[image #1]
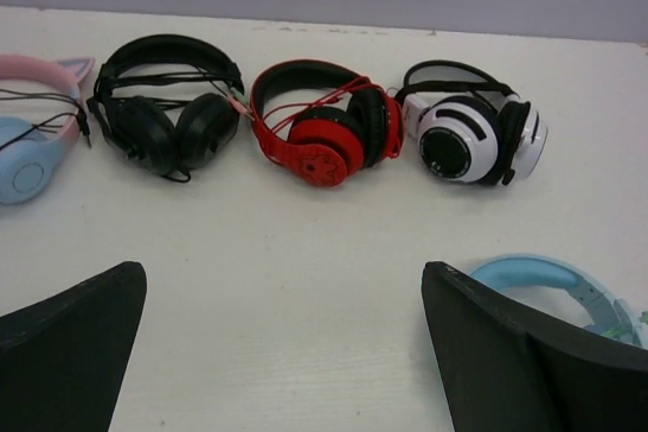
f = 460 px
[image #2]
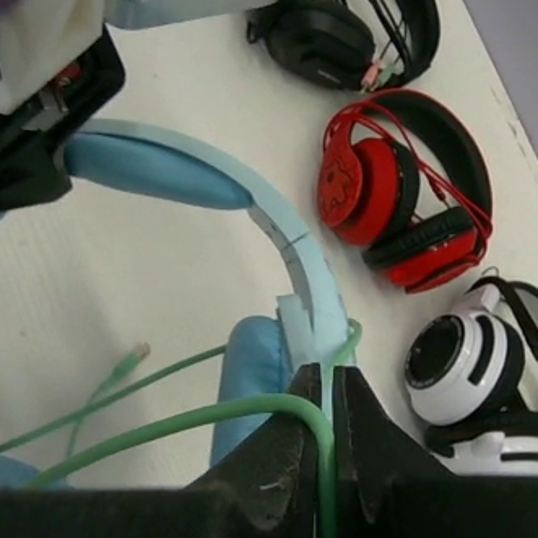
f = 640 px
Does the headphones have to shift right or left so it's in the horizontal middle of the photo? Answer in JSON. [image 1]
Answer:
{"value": "left"}
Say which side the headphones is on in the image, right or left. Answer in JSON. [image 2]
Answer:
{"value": "right"}
